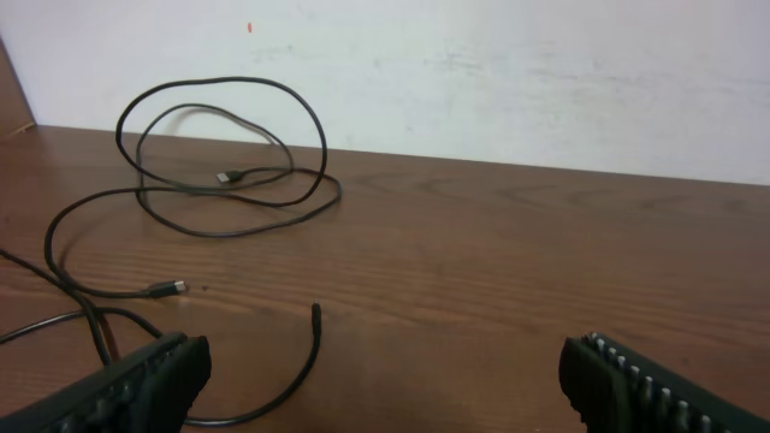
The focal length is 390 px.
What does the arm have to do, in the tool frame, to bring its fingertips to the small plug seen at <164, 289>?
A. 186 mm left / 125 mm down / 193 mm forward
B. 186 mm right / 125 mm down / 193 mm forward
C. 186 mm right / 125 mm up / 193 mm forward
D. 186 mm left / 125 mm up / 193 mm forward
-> A. 186 mm left / 125 mm down / 193 mm forward
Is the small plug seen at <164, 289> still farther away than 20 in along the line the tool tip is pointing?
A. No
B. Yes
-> A. No
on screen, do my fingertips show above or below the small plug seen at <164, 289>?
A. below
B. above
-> A. below
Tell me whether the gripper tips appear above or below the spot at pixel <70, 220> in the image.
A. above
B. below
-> B. below
